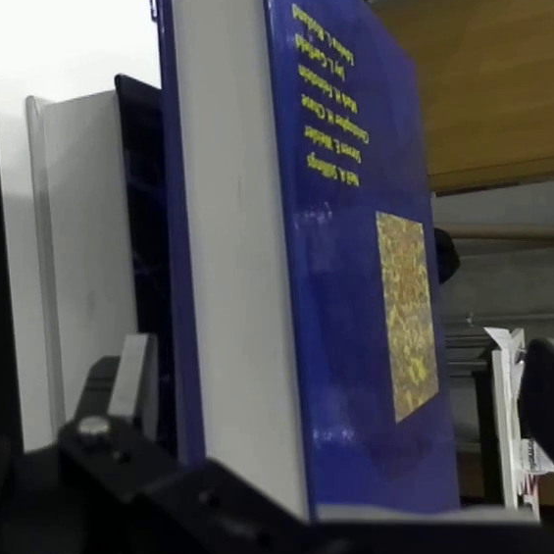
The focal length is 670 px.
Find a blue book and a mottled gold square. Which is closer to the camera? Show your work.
Blue book: pixel (313, 405), depth ≈ 16.9 cm
Mottled gold square: pixel (399, 233), depth ≈ 26.0 cm
Depths: 16.9 < 26.0
Answer: blue book
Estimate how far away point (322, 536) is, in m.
0.084
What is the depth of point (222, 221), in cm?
18.2
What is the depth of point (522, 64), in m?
3.317
